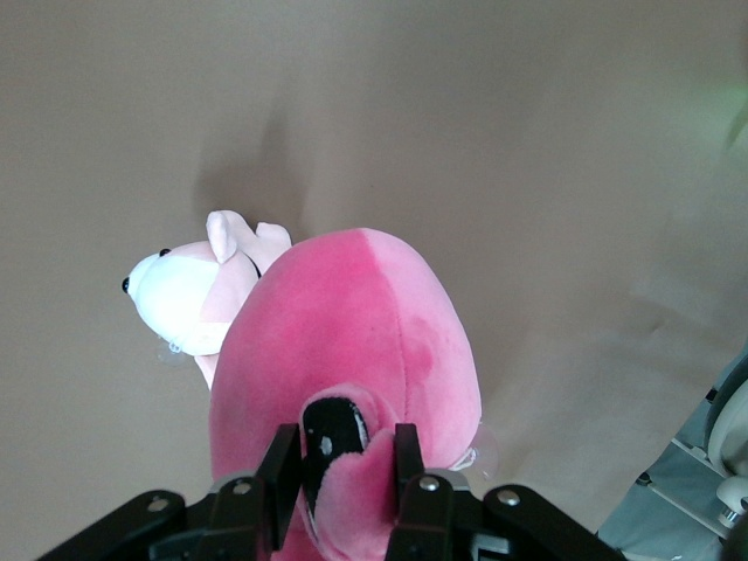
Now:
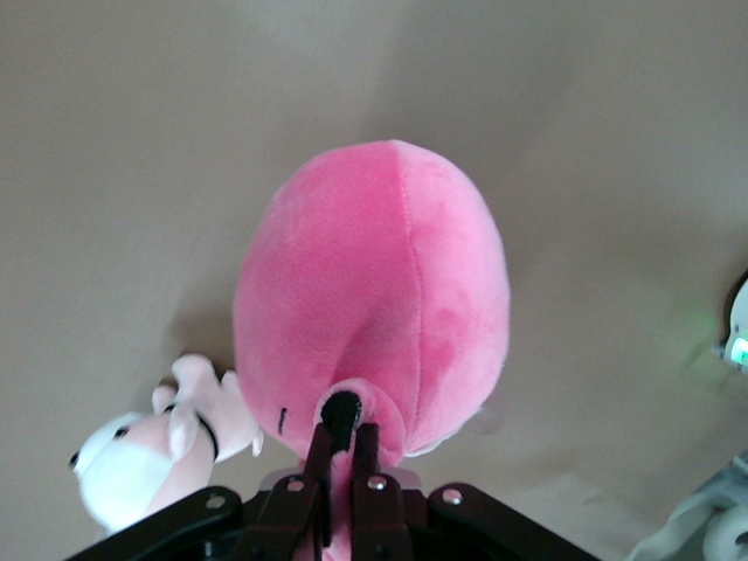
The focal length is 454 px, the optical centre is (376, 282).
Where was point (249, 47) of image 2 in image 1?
out of view
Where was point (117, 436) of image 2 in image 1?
[162, 255]
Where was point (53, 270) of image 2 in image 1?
[78, 140]
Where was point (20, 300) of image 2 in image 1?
[53, 179]
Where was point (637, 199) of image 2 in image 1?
out of view
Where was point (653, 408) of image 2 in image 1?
[702, 207]
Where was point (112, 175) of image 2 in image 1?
[115, 22]
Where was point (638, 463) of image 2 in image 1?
[699, 277]
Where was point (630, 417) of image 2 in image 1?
[680, 222]
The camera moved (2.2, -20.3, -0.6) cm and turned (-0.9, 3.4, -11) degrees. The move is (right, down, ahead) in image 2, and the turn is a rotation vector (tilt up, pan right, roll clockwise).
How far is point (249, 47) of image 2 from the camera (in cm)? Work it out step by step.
In image 1: out of view, so can't triangulate
Depth by eye ≈ 38.4 cm
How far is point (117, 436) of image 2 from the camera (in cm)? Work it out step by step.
In image 1: (162, 255)
Lens distortion: small
Corrected for the turn = (162, 255) rotated by (0.9, -3.4, 11) degrees = (138, 203)
Parallax in y = 203 - 436 = -233 px
Pixels from centre = 203 - 282 = -79 px
Depth = (focal length · move down - pixels from centre · move ahead) / parallax = (454 · (-20.3) - (-79) · (-0.6)) / (-233) = (-9216.2 - 47.4) / (-233) = -9263.6 / (-233) = 39.8 cm
